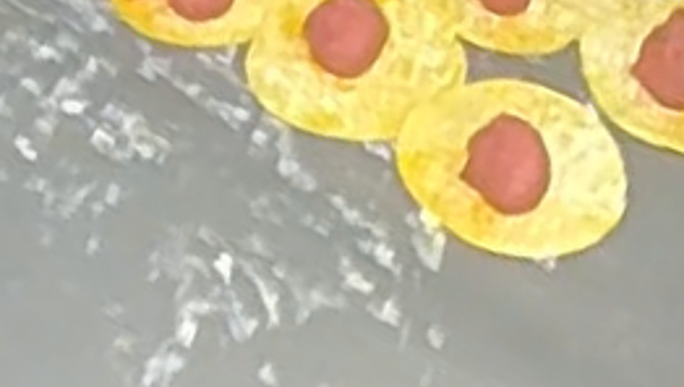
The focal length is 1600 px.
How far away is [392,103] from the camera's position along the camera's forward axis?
2.133 ft

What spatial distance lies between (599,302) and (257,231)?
13.2 cm

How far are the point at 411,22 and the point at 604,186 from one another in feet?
0.35

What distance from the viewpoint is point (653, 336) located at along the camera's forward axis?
606 millimetres

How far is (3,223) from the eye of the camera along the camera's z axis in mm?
600

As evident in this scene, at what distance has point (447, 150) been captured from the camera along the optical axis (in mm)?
640

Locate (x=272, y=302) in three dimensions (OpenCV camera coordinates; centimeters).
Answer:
(-2.6, 4.0, 59.4)

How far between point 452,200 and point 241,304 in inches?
3.79

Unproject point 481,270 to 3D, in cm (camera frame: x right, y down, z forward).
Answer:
(5.3, 2.9, 61.3)

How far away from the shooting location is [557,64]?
26.66 inches

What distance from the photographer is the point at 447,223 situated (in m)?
0.62

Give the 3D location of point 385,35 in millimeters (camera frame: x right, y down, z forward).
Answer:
(18, -66, 669)

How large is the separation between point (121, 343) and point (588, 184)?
0.643ft

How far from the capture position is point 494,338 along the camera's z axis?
0.60 m

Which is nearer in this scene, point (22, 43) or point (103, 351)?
point (103, 351)

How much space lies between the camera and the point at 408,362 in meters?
0.59

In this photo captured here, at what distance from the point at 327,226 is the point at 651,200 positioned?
0.13m

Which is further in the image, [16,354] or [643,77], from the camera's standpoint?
[643,77]

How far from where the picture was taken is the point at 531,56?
2.224ft

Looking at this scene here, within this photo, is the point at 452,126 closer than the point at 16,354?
No

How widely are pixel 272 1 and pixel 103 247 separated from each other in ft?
0.45
